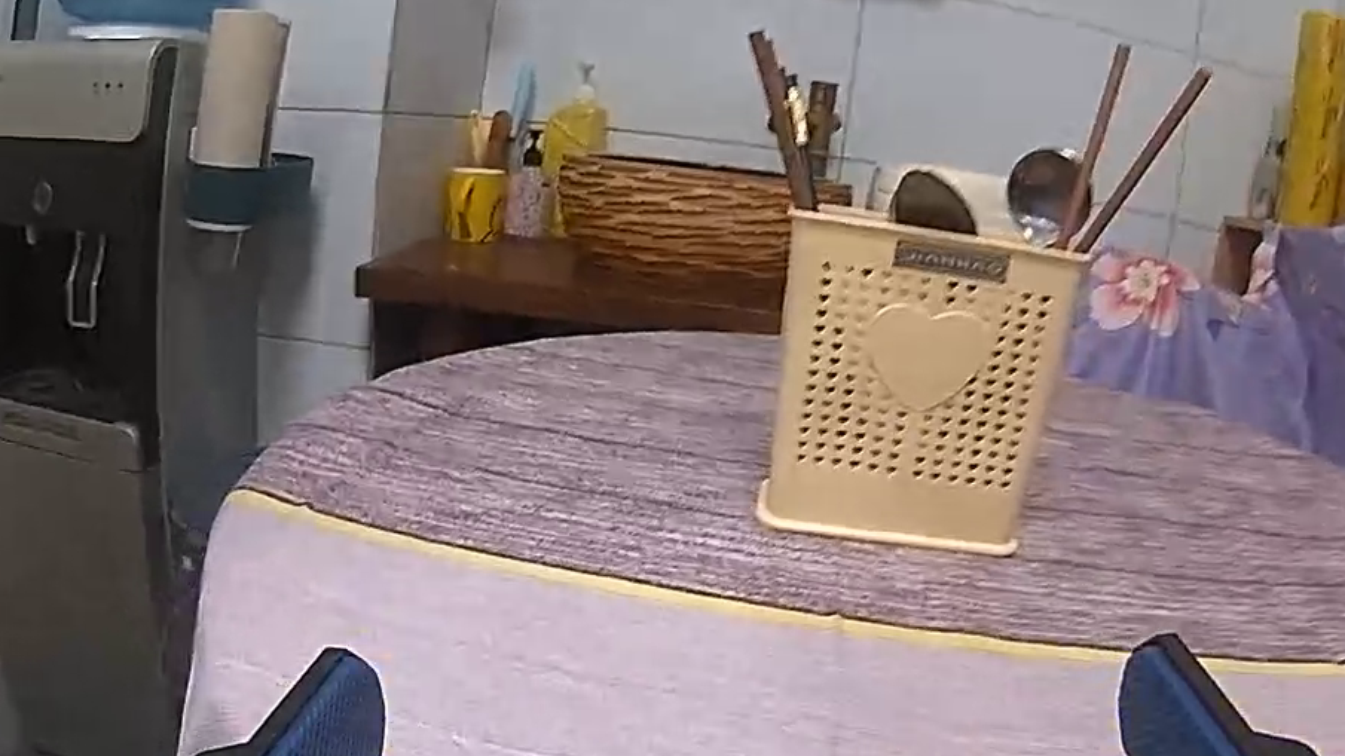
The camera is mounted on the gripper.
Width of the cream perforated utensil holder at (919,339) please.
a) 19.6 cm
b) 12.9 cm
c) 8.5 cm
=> b
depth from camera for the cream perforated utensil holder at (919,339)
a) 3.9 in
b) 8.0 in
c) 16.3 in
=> c
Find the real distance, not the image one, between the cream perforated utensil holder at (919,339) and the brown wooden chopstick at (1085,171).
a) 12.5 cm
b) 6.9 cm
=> a
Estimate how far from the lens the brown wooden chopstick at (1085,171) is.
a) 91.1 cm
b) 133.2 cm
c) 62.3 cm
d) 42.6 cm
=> d
